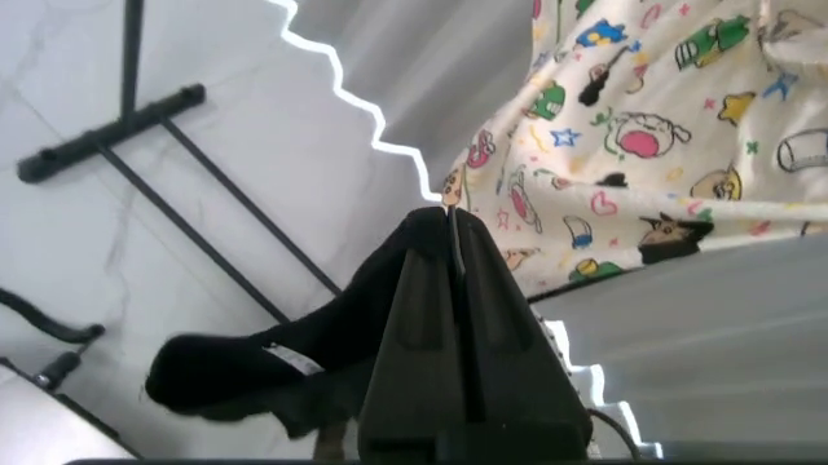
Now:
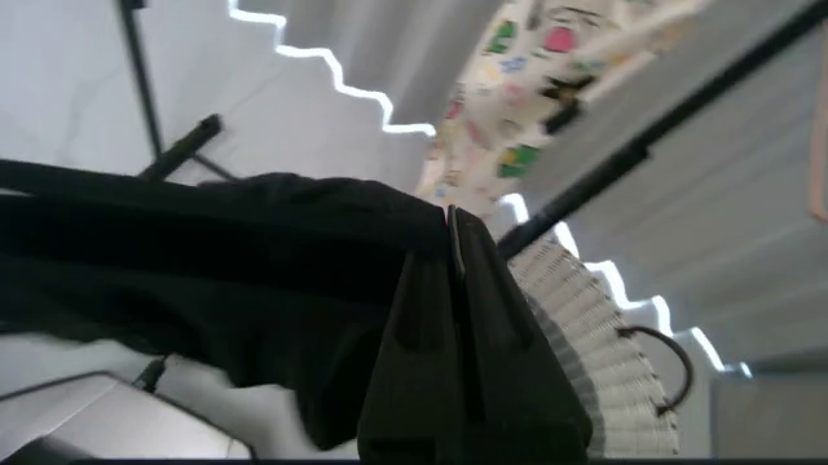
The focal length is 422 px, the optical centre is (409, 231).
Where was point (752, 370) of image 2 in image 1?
[664, 451]
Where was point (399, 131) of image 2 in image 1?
[388, 150]
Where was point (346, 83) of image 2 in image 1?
[344, 87]
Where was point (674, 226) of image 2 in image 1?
[629, 304]
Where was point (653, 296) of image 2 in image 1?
[593, 364]
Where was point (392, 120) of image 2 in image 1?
[383, 137]
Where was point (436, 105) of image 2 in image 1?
[432, 133]
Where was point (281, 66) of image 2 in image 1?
[282, 52]
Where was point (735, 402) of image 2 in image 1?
out of view
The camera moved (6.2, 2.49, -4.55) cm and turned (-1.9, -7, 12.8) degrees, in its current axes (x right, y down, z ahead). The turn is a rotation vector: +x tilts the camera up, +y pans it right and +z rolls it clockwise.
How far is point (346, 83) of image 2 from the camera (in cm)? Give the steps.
Match in image 1: (344, 87)
Lens distortion: small
Without the rotation = (344, 87) rotated by (1.9, 7, -12.8) degrees = (364, 86)
Shift in x = 364 - 346 = 18 px
Pixels from centre = 364 - 409 = -45 px
Depth = (focal length * move right - pixels from centre * move ahead) / shift = (422 * 6.2 - (-45) * (-4.55)) / 18 = (2616.4 - 204.75) / 18 = 2411.65 / 18 = 134.0 cm
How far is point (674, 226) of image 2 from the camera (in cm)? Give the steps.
Match in image 1: (629, 304)
Lens distortion: small
Without the rotation = (629, 304) rotated by (1.9, 7, -12.8) degrees = (708, 235)
Shift in x = 708 - 674 = 34 px
Pixels from centre = 708 - 409 = 299 px
Depth = (focal length * move right - pixels from centre * move ahead) / shift = (422 * 6.2 - 299 * (-4.55)) / 34 = (2616.4 - (-1360.45)) / 34 = 3976.85 / 34 = 117.0 cm
